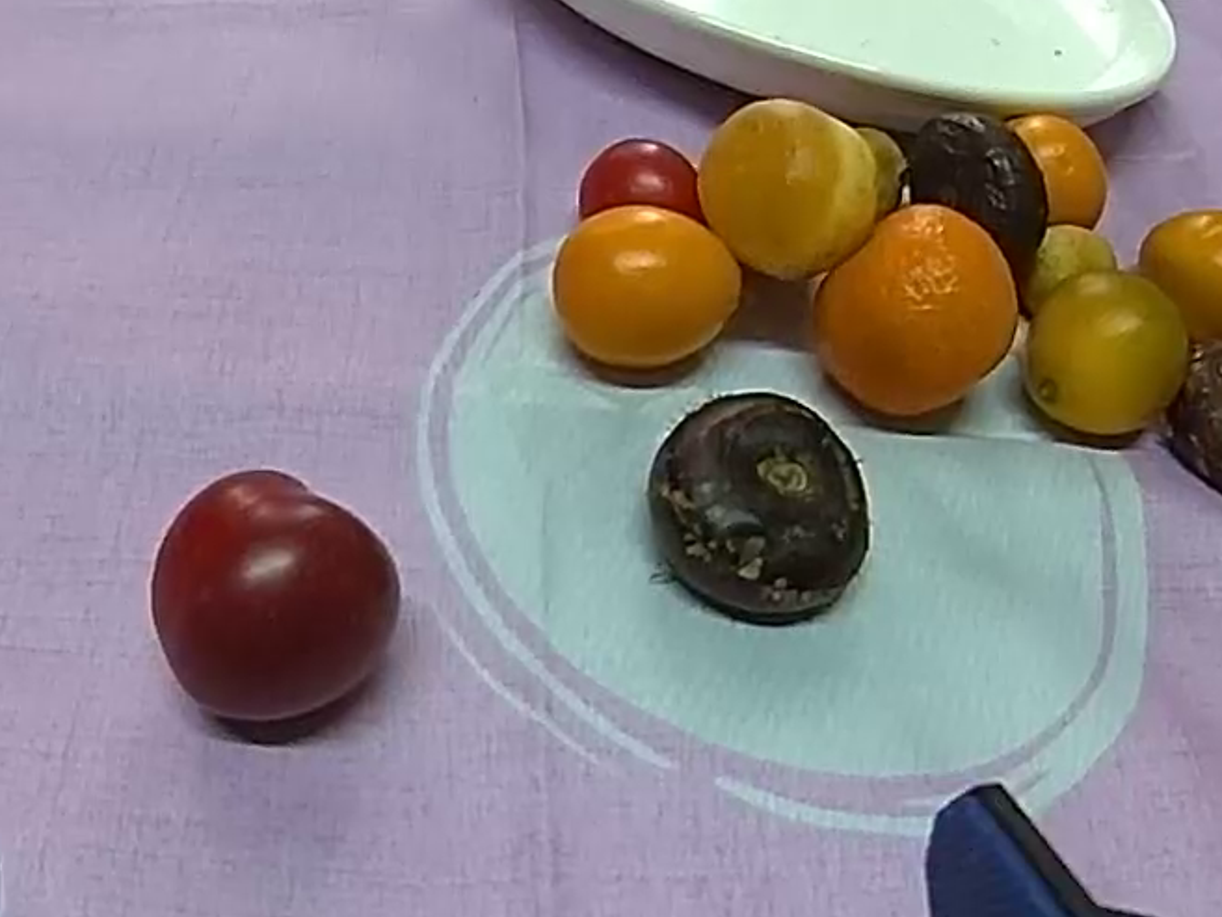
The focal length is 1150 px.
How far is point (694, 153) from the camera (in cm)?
29.4
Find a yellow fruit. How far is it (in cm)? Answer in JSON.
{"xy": [785, 179], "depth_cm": 22.1}
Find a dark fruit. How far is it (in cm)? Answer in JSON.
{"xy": [754, 490], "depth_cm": 19.7}
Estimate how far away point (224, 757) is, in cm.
17.9
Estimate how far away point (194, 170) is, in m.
0.28
